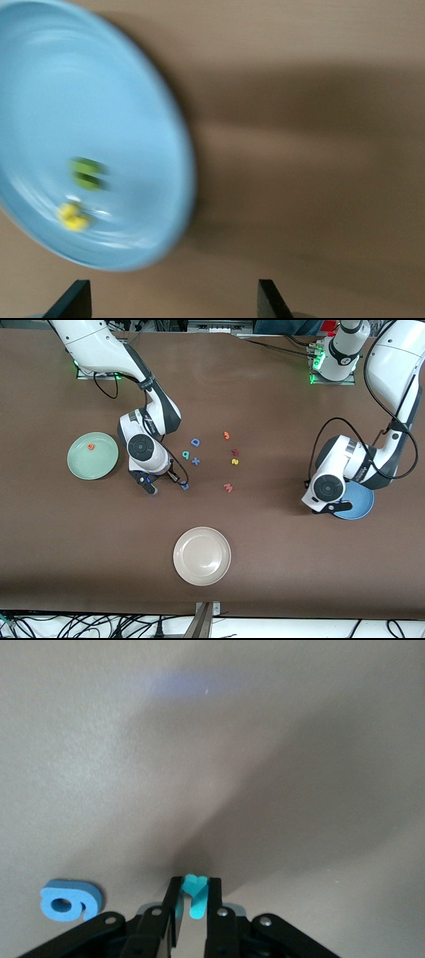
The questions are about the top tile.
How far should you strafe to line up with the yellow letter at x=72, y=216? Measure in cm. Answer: left: 9.5 cm
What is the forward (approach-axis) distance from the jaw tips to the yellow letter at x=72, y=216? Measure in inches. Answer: approximately 3.3 in
